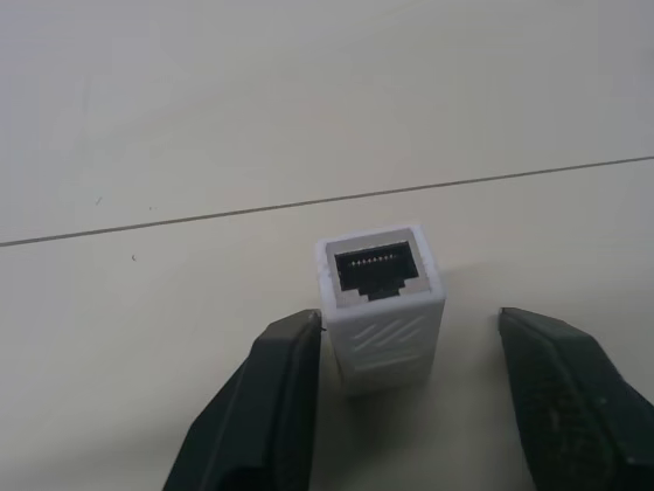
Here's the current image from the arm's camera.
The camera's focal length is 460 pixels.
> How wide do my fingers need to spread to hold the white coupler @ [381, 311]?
approximately 21 mm
